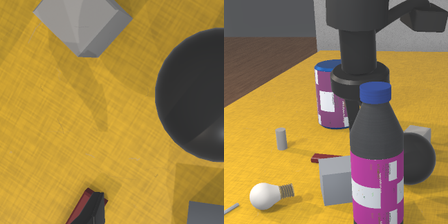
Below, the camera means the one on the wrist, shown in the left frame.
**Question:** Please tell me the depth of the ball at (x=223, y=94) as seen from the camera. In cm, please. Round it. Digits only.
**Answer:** 12

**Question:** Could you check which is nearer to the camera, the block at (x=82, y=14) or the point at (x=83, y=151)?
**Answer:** block at (x=82, y=14)

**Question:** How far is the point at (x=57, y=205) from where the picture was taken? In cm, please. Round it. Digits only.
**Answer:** 23

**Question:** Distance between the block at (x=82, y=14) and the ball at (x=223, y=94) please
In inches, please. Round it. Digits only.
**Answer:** 3

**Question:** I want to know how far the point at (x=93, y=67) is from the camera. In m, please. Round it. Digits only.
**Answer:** 0.21

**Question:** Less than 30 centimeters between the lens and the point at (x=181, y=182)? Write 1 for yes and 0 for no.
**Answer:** 1

